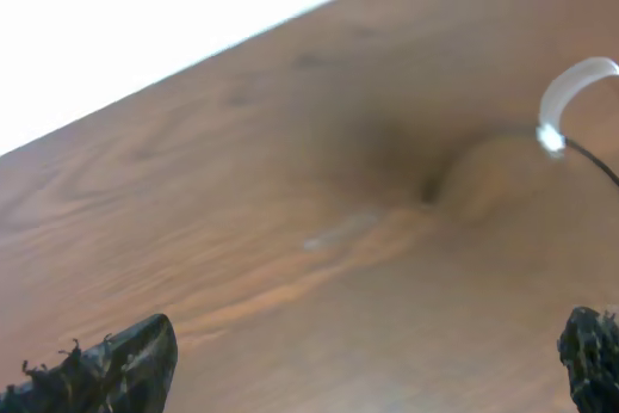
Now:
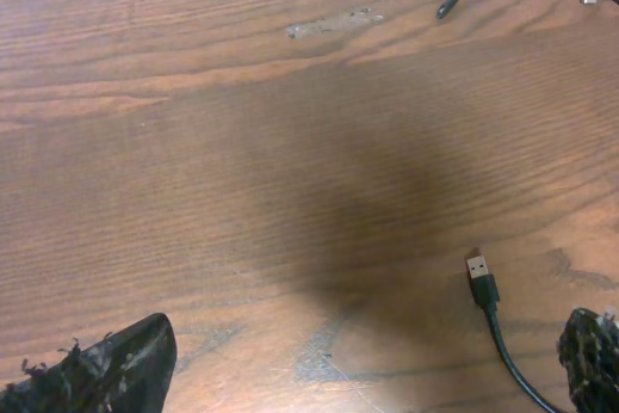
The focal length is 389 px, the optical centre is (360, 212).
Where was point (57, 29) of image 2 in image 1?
[133, 281]
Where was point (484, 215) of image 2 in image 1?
[496, 395]
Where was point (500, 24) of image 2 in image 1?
[479, 199]
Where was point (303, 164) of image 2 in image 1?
[341, 372]
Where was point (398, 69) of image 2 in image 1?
[401, 265]
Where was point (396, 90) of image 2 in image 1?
[402, 286]
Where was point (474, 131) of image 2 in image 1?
[474, 315]
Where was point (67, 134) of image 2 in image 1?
hidden
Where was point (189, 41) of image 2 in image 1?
[231, 271]
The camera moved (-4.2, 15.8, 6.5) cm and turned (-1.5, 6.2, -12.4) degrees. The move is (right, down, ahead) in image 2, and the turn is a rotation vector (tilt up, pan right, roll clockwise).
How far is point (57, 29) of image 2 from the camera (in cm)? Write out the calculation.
Same point in image 1: (133, 281)
Lens distortion: small
With the camera's turn undone = (133, 281) rotated by (1.5, -6.2, 12.4) degrees = (64, 217)
Parallax in y = 217 − 29 = 188 px
Pixels from centre = 217 − 212 = 5 px
Depth = (focal length × move down − pixels from centre × move ahead) ÷ parallax = (389 × 15.8 − 5 × 6.5) ÷ 188 = (6146.2 − 32.5) ÷ 188 = 6113.7 ÷ 188 = 32.5 cm
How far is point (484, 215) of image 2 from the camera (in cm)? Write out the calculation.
Same point in image 1: (496, 395)
Lens distortion: small
With the camera's turn undone = (496, 395) rotated by (1.5, -6.2, 12.4) degrees = (410, 398)
Parallax in y = 398 − 215 = 183 px
Pixels from centre = 398 − 212 = 186 px
Depth = (focal length × move down − pixels from centre × move ahead) ÷ parallax = (389 × 15.8 − 186 × 6.5) ÷ 183 = (6146.2 − 1209) ÷ 183 = 4937.2 ÷ 183 = 27.0 cm
